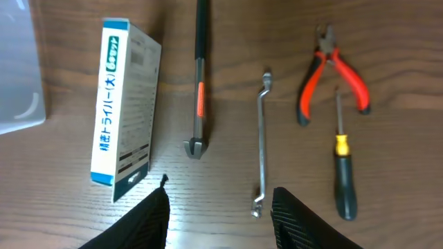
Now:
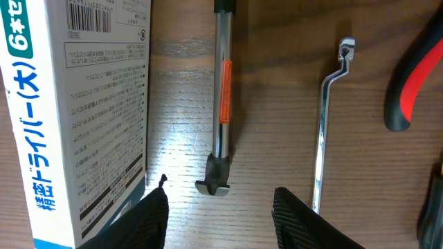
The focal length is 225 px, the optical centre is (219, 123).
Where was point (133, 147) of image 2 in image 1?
[144, 135]
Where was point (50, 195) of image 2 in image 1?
[108, 141]
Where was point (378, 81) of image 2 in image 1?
[289, 97]
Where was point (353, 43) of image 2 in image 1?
[269, 75]
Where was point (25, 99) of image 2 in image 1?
[107, 90]
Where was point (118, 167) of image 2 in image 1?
[136, 142]
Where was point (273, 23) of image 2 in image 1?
[227, 66]
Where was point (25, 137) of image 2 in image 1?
[103, 109]
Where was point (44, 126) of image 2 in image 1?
[113, 103]
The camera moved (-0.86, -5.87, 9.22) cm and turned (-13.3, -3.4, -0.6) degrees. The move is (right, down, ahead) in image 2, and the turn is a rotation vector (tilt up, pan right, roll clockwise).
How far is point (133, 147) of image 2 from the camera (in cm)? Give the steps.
In image 1: (144, 135)
Lens distortion: small
Without the rotation = (144, 135) rotated by (13.3, 3.4, 0.6) degrees = (158, 82)
Shift in y = 82 - 147 = -65 px
Pixels from centre = 82 - 123 = -41 px
Depth = (focal length * move down - pixels from centre * move ahead) / shift = (225 * (-5.87) - (-41) * 9.22) / (-65) = (-1320.75 - (-378.02)) / (-65) = -942.73 / (-65) = 14.5 cm
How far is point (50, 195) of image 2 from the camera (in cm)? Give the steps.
In image 1: (108, 141)
Lens distortion: small
Without the rotation = (108, 141) rotated by (13.3, 3.4, 0.6) degrees = (123, 88)
Shift in y = 88 - 195 = -107 px
Pixels from centre = 88 - 123 = -35 px
Depth = (focal length * move down - pixels from centre * move ahead) / shift = (225 * (-5.87) - (-35) * 9.22) / (-107) = (-1320.75 - (-322.7)) / (-107) = -998.05 / (-107) = 9.3 cm
